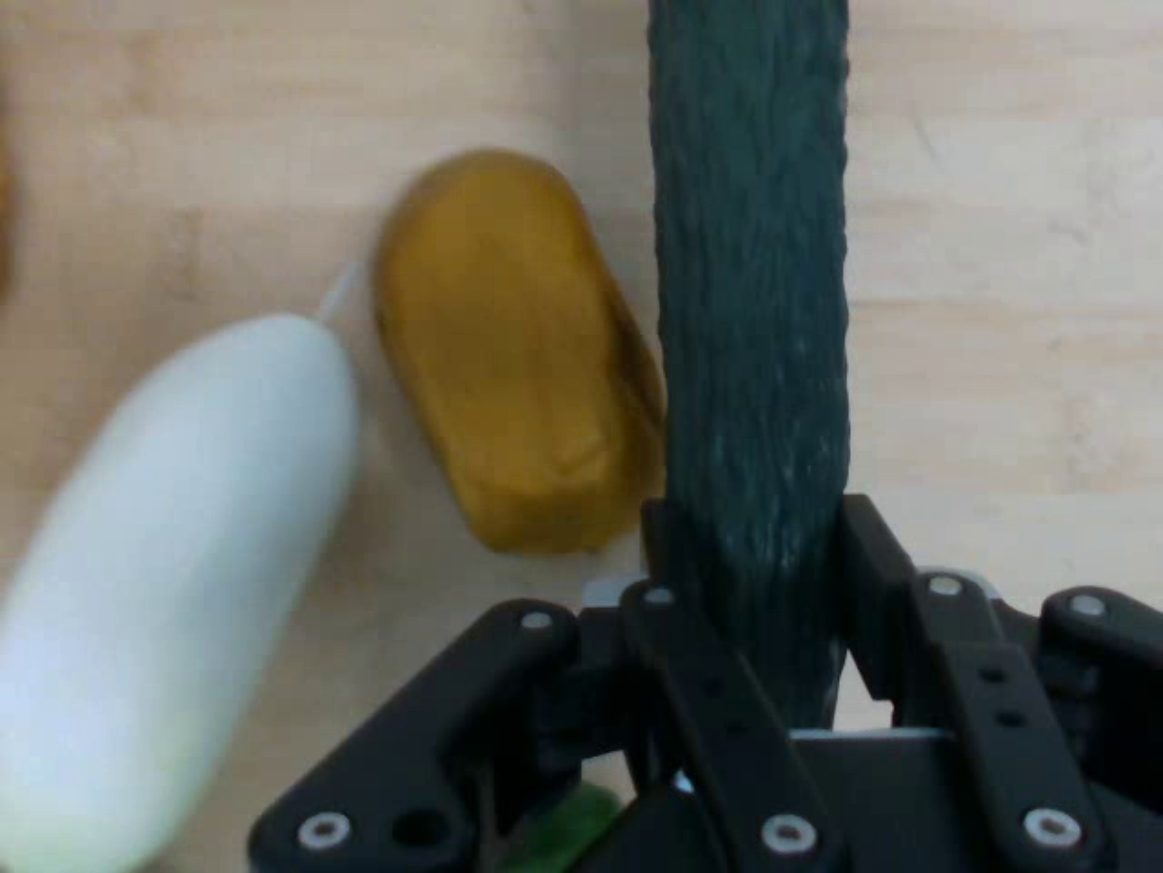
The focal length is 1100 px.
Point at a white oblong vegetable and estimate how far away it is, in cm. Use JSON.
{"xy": [175, 573], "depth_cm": 22.3}
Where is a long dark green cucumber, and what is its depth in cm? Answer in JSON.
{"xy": [753, 326], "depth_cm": 17.9}
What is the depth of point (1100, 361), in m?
0.278
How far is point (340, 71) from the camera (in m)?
0.288
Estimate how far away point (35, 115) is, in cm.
28.8
